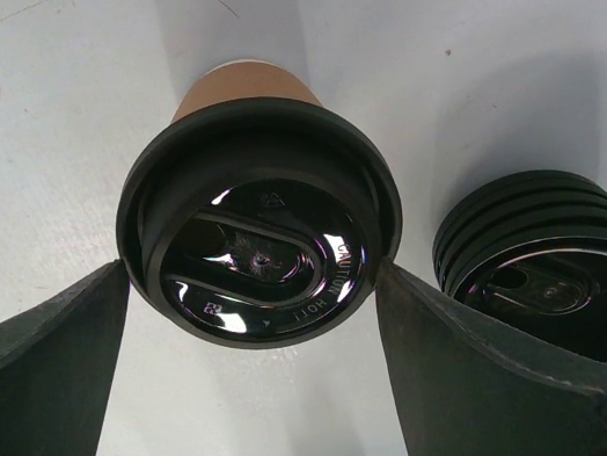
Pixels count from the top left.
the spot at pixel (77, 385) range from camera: 10.3 centimeters.
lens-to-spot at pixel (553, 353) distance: 8.9 centimeters.
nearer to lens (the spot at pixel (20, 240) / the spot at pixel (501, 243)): The spot at pixel (501, 243).
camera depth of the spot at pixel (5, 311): 29.2 centimeters.
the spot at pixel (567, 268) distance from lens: 22.6 centimeters.
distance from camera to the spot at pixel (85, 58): 20.7 centimeters.
